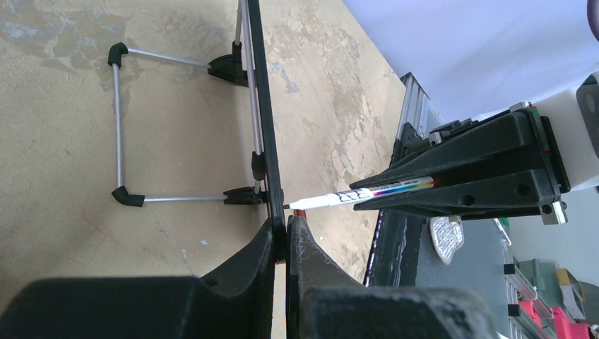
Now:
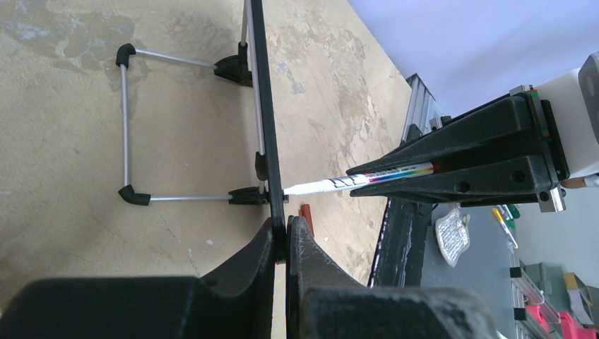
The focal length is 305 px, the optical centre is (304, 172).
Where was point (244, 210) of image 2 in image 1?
[239, 210]
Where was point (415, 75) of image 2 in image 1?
[409, 74]
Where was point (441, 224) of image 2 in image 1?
[436, 222]
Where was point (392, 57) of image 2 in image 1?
[386, 56]
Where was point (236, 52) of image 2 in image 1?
[230, 51]
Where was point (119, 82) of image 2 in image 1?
[110, 82]
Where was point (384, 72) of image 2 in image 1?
[378, 71]
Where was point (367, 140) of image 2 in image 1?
[362, 138]
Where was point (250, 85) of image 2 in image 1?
[245, 85]
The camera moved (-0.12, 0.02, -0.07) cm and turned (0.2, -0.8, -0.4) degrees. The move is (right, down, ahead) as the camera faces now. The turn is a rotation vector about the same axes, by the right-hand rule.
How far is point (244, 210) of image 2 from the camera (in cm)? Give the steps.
Match in image 1: (239, 210)
Lens distortion: small
With the camera's turn undone = (239, 210) rotated by (-0.2, 0.8, 0.4) degrees = (243, 211)
Disparity in x = 243 - 244 = -1 px, too small to triangulate
Depth: about 33.4 cm
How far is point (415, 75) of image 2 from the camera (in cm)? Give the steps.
Match in image 1: (409, 74)
Lens distortion: small
With the camera's turn undone = (409, 74) rotated by (-0.2, 0.8, 0.4) degrees = (414, 75)
Disparity in x = 414 - 415 = -1 px, too small to triangulate
Depth: about 79.6 cm
